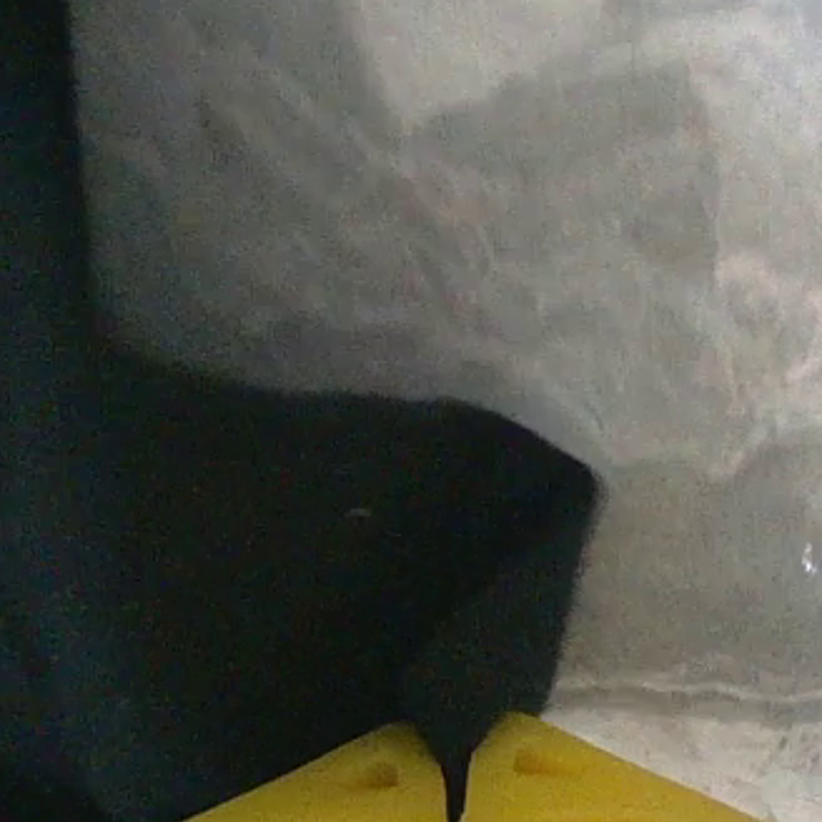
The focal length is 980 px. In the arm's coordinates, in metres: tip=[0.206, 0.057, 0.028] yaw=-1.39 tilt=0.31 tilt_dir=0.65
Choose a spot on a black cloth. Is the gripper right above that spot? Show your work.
Black cloth: pixel (3, 590)
Spot straight below the gripper: (467, 724)
Offset right in the image ~ -0.053 m
Offset up in the image ~ 0.013 m
Image right, in the arm's axes = (cos(yaw), sin(yaw)) = (cos(-1.39), sin(-1.39)) = (0.180, -0.984)
Image up, in the arm's axes = (-sin(yaw), cos(yaw)) = (0.984, 0.180)
Move = offset right * image right + offset up * image up = -0.053 * (0.180, -0.984) + 0.013 * (0.984, 0.180) = (0.003, 0.054) m
Target = tip + move = (0.206, 0.057) + (0.003, 0.054) = (0.209, 0.111) m
Distance to move = sqrt(0.003**2 + 0.054**2) = 0.054 m
Lined up (within 0.02 m)? 0.054 >= 0.02, so no
